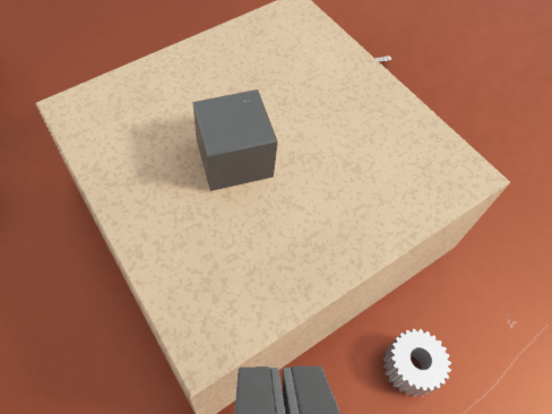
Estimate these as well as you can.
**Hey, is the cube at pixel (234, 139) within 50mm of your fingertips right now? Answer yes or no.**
No.

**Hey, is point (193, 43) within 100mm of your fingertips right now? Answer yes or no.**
No.

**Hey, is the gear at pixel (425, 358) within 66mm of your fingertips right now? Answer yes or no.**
No.

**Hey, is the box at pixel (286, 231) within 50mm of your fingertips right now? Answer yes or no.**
No.

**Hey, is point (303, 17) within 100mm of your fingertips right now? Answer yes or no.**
No.

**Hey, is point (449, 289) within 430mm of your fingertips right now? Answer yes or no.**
Yes.

